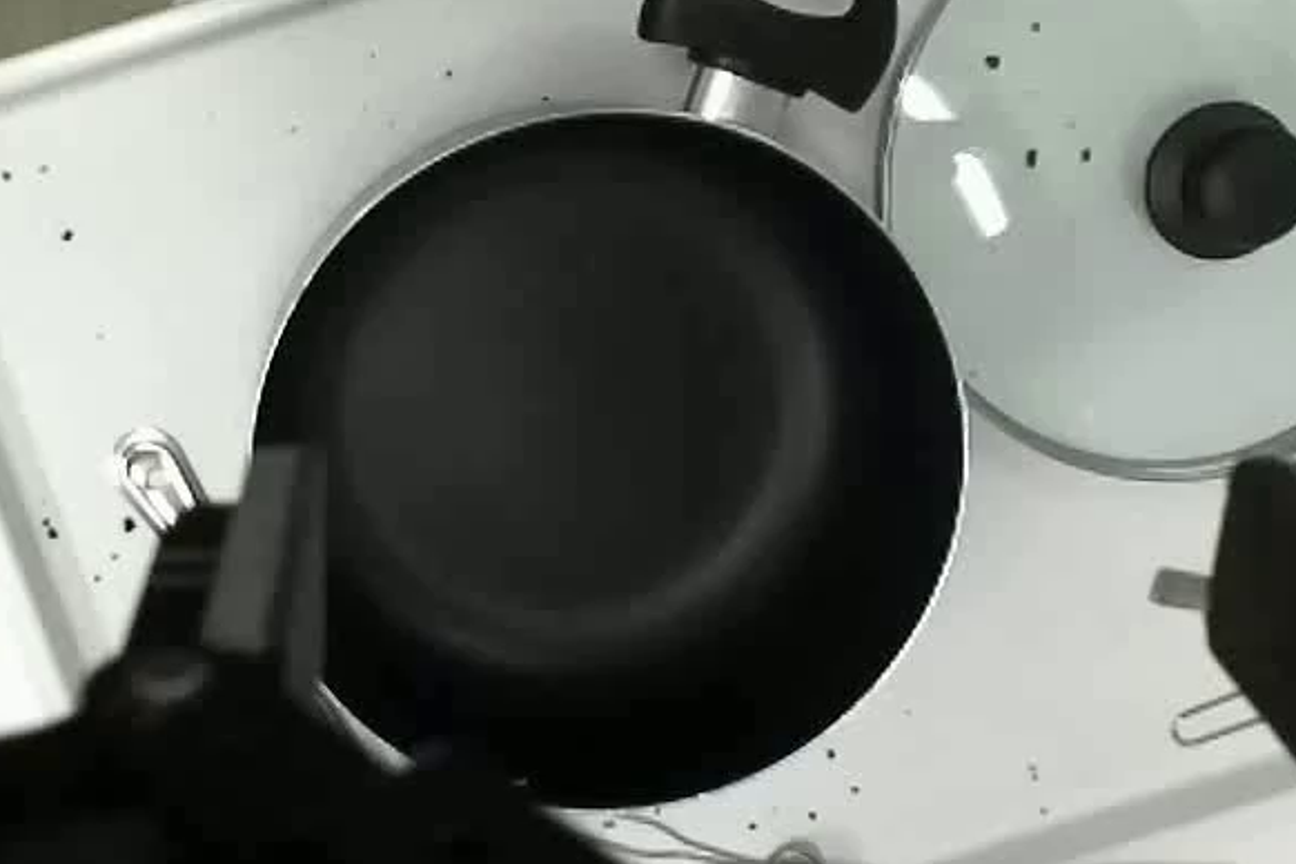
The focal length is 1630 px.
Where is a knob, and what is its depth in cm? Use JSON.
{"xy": [1225, 181], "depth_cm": 63.1}
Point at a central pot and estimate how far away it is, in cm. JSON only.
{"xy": [615, 462], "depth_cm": 66.6}
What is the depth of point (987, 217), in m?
0.651
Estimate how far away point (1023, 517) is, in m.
0.677
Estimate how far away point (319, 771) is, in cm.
10.5
